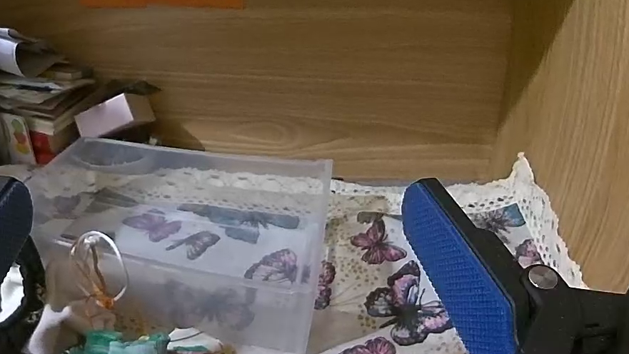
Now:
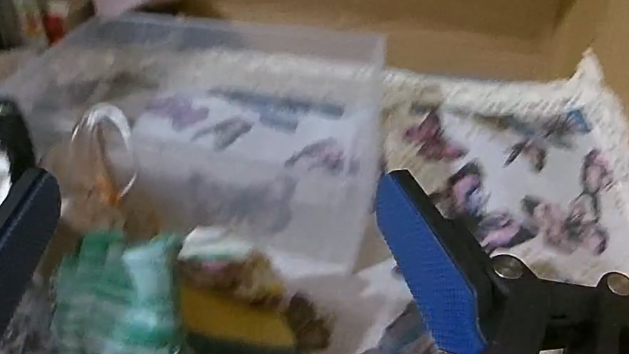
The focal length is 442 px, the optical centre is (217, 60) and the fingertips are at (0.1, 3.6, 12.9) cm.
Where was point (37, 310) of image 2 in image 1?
out of view
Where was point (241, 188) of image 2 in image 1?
[210, 293]
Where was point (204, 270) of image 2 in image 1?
out of view
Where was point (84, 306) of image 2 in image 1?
out of view
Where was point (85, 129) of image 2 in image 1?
[81, 248]
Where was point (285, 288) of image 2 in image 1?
out of view
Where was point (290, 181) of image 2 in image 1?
[251, 289]
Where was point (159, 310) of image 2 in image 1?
out of view
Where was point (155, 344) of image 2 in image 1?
out of view
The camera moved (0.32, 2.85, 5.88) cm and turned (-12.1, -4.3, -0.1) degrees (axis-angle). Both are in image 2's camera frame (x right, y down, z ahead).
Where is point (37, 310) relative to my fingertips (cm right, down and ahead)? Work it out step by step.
Same point in image 1: out of view, so can't triangulate
Depth ≈ 18.3 cm
Right of the camera ≈ -9.1 cm
Down from the camera ≈ 12.6 cm
Offset = (right, down, depth) - fingertips = (-9.1, 12.6, 18.3) - (0.1, 3.6, 12.9) = (-9.2, 9.0, 5.4) cm
Would the fingertips close on that exact spot? no
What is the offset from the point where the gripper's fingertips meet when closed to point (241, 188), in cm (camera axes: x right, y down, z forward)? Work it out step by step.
Same point in image 1: (210, 293)
Lens distortion: too large to triangulate
Depth ≈ 22.2 cm
Right of the camera ≈ 1.3 cm
Down from the camera ≈ 6.6 cm
Offset = (right, down, depth) - fingertips = (1.3, 6.6, 22.2) - (0.1, 3.6, 12.9) = (1.2, 3.0, 9.3) cm
Would the fingertips close on that exact spot? no
